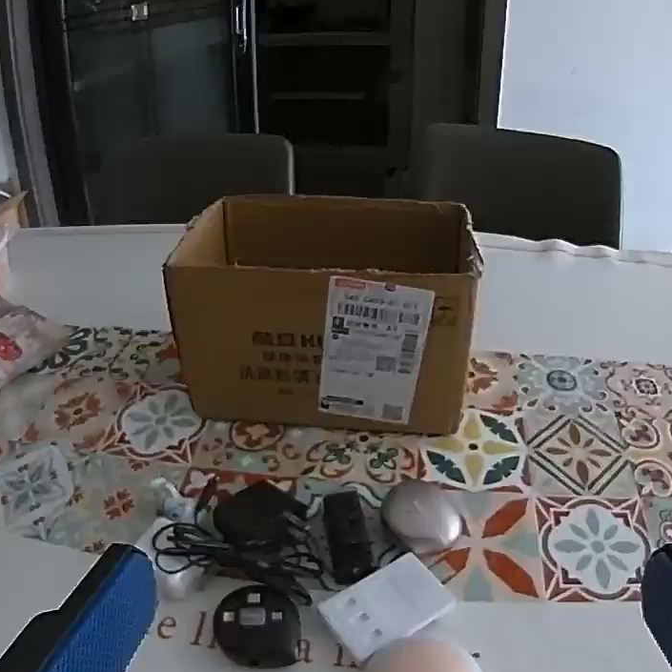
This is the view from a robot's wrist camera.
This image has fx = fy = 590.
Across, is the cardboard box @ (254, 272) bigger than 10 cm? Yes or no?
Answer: yes
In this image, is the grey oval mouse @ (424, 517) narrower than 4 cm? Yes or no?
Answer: no
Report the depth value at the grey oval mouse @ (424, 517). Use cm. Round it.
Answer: about 39 cm
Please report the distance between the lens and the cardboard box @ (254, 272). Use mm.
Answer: about 410 mm
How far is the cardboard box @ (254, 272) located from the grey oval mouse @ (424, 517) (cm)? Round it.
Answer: about 21 cm
